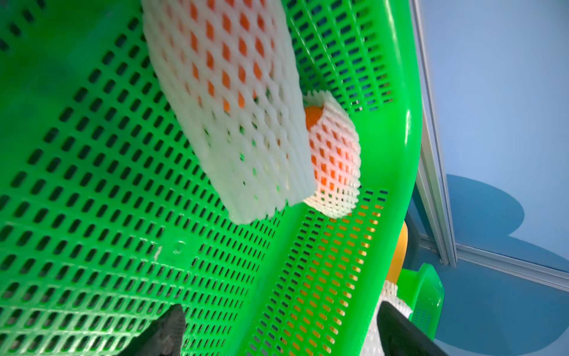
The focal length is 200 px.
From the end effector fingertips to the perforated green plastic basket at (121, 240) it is 10.7 cm.
